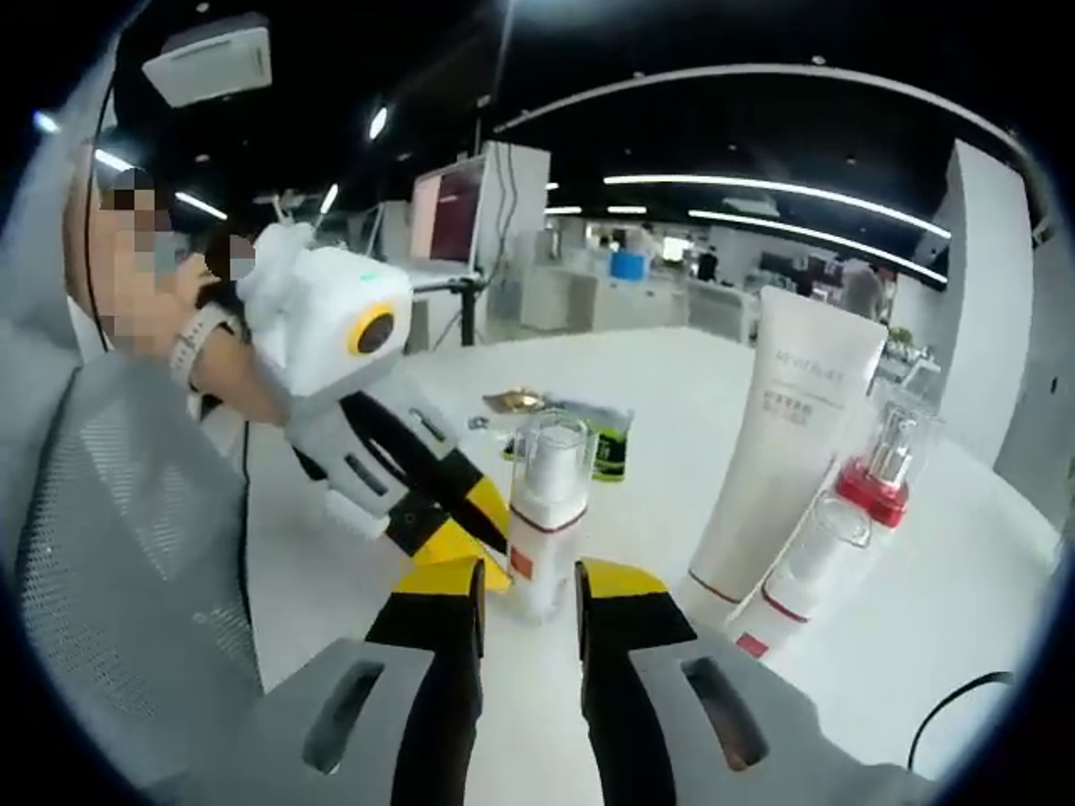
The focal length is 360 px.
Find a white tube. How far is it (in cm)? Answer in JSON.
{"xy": [818, 351], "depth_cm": 10.9}
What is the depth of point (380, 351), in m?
0.162
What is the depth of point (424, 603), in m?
0.076
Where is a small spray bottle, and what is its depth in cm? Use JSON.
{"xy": [555, 444], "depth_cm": 13.0}
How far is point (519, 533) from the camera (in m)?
0.149
